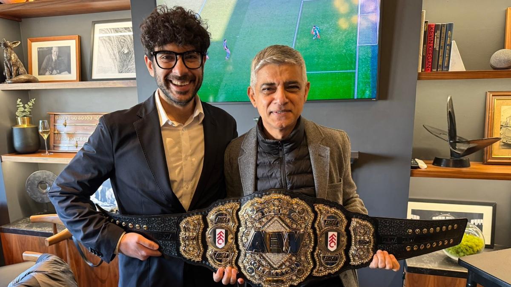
So how far away from us is the framed black and white photo at pixel x=456, y=211 in this picture? Answer in m.

1.61

So how far away from us is pixel x=476, y=12 in this picture? Answer in m.

1.50

So how far away from us is the wine glass in this picture? Answer in m.

1.82

So how far away from us is the belt leather strap in this picture? Answer in m.

0.94

So how far away from us is the black-framed eyeglasses in this picture? Answer in m.

1.03

